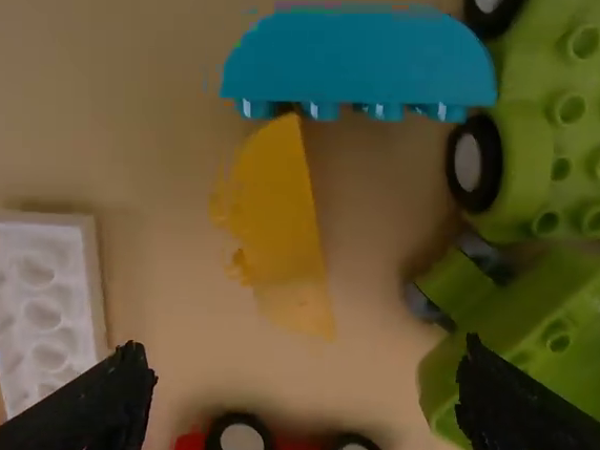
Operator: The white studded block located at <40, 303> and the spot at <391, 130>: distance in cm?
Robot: Around 13.0 cm.
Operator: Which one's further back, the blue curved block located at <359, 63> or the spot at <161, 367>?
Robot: It's the spot at <161, 367>.
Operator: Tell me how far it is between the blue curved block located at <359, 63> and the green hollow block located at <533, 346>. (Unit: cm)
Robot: The distance is about 8.8 cm.
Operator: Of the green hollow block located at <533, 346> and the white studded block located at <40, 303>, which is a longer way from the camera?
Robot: Looks like the white studded block.
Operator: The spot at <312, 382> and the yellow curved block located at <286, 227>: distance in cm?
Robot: It's about 8.5 cm.
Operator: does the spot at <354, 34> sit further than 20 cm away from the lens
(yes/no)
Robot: no
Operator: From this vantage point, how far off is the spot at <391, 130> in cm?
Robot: I'd say 13.3 cm.
